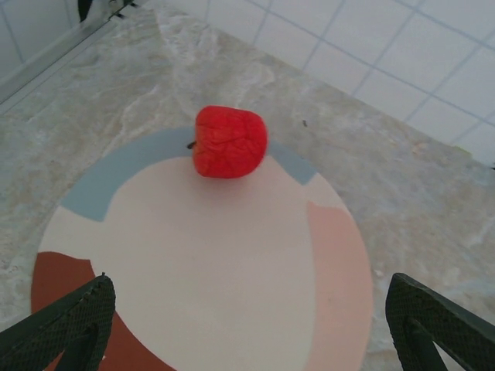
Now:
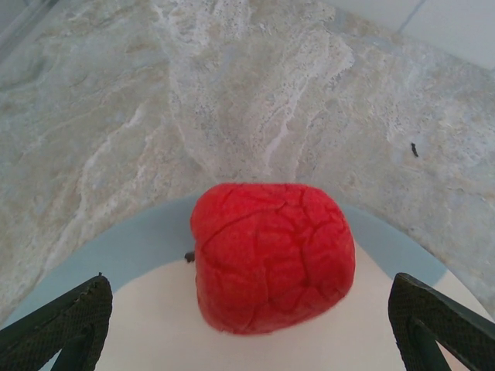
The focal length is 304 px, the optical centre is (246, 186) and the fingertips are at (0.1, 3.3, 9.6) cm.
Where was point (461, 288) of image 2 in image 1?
[326, 184]
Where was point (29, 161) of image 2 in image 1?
[91, 104]
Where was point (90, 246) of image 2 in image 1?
[130, 145]
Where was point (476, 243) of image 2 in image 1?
[334, 167]
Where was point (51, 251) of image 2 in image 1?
[105, 148]
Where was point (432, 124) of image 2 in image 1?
[315, 113]
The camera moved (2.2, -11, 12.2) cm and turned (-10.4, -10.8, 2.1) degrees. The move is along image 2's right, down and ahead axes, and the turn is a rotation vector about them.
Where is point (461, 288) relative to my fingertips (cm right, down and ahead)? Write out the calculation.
In image 1: (326, 184)
Lens distortion: small
Without the rotation = (326, 184) rotated by (10.4, 10.8, -2.1) degrees = (393, 121)
Parallax in y = 121 - 288 = -167 px
Pixels from centre = 121 - 186 = -65 px
Depth = (focal length * move down - pixels from centre * move ahead) / parallax = (304 * (-11) - (-65) * 12.2) / (-167) = (-3344 - (-793)) / (-167) = -2551 / (-167) = 15.3 cm
Right of the camera ≈ 11.0 cm
Down from the camera ≈ 5.2 cm
From the fingertips = (right, down, depth) - fingertips = (11.0, 5.2, 15.3) - (0.1, 3.3, 9.6) = (10.9, 1.9, 5.7) cm
Between the fingers? no
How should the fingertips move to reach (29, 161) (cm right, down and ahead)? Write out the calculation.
In image 1: (91, 104)
Lens distortion: small
Without the rotation = (91, 104) rotated by (10.4, 10.8, -2.1) degrees = (147, 55)
Parallax in x = 147 - 29 = 118 px
Pixels from centre = 147 - 246 = -99 px
Depth = (focal length * move right - pixels from centre * move ahead) / parallax = (304 * 2.2 - (-99) * 12.2) / 118 = (668.8 - (-1207.8)) / 118 = 1876.6 / 118 = 15.9 cm
Right of the camera ≈ -11.5 cm
Down from the camera ≈ -1.3 cm
From the fingertips = (right, down, depth) - fingertips = (-11.5, -1.3, 15.9) - (0.1, 3.3, 9.6) = (-11.6, -4.6, 6.3) cm
Between the fingers? no
